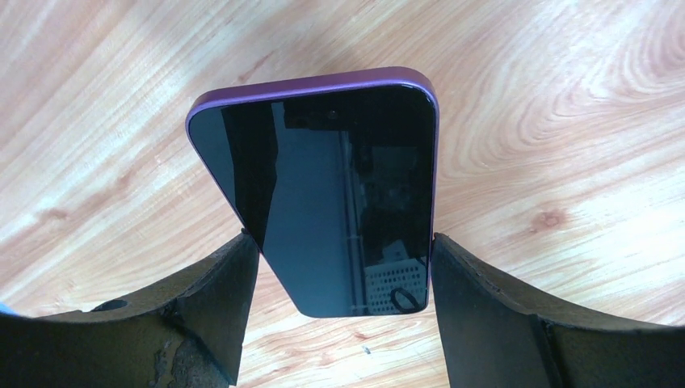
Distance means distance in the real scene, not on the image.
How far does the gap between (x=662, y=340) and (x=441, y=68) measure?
0.397ft

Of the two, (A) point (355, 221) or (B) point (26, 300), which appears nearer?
(A) point (355, 221)

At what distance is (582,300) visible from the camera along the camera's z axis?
0.627 feet

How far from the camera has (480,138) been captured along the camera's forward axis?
15.4cm

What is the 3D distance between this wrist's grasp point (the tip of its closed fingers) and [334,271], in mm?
15

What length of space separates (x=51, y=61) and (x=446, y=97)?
0.180 metres

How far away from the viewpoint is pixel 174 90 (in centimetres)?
15.9

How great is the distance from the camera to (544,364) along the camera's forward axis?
0.209 ft

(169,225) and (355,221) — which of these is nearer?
(355,221)

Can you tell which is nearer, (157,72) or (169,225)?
(157,72)

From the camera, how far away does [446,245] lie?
127 mm

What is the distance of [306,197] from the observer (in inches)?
4.56

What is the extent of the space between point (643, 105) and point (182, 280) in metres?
0.180

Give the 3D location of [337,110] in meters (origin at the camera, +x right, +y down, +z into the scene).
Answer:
(-0.003, -0.022, 0.089)

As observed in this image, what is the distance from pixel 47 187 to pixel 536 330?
0.805 ft

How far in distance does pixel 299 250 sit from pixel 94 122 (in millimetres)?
126

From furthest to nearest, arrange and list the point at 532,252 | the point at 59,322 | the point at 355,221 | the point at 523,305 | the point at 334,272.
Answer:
the point at 532,252
the point at 334,272
the point at 355,221
the point at 523,305
the point at 59,322

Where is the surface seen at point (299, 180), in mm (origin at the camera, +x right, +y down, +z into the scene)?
(-15, -5, 110)

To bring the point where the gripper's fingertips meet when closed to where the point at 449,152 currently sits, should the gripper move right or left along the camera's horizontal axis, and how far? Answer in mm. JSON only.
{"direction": "right", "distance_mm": 47}

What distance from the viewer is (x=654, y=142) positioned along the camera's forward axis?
0.146m

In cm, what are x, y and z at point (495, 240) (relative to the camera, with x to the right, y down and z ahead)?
(7.5, 2.2, 17.9)

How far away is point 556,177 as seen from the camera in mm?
159

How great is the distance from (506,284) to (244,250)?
85mm

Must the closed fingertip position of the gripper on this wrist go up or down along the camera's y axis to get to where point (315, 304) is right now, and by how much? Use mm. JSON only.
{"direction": "down", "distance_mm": 35}

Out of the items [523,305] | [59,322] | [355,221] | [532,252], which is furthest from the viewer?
[532,252]

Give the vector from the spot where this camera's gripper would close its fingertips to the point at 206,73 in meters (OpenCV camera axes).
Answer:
(-0.062, -0.072, 0.004)

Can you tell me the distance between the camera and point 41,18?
150 mm
